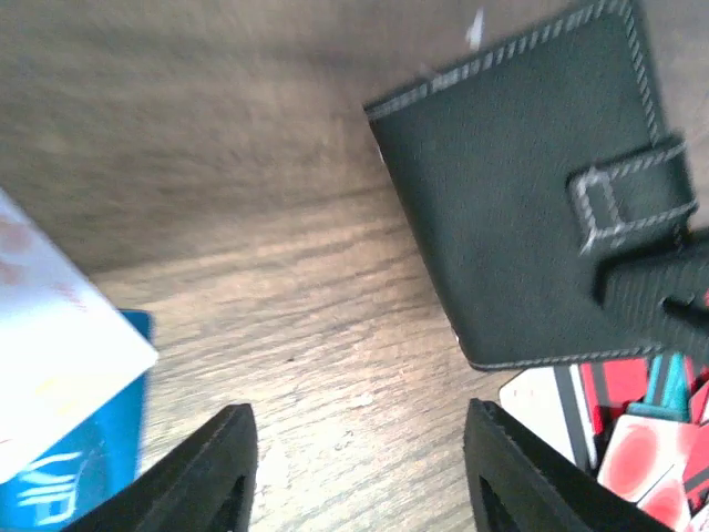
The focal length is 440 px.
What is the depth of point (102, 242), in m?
0.128
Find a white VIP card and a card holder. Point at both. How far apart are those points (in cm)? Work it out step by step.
White VIP card: at (70, 349), depth ~ 12.6 cm
Card holder: at (533, 157), depth ~ 11.9 cm
Gap across the image ~ 14.3 cm
Depth gap = 12.6 - 11.9 = 0.7 cm
Straight-line distance = sqrt(gap across the image**2 + depth gap**2) = sqrt(14.3**2 + 0.7**2) = 14.3 cm
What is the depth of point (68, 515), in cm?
13.0
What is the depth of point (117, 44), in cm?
12.5
